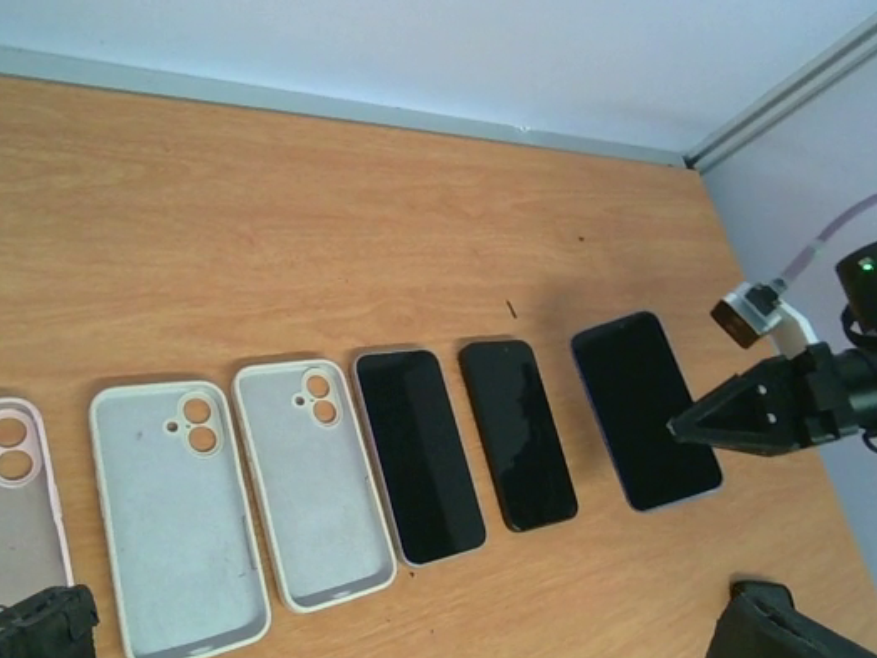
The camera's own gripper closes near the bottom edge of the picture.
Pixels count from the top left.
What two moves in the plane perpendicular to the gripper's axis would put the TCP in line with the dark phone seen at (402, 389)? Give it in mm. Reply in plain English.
In the gripper's frame, pointing the fingers straight at the dark phone seen at (402, 389) calls for a shift of 4 mm left and 123 mm down.
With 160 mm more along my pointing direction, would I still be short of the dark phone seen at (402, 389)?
yes
